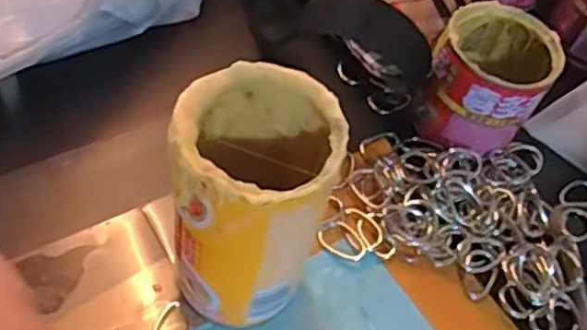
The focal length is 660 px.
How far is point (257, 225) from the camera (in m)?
0.27
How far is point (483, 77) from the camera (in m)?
0.37
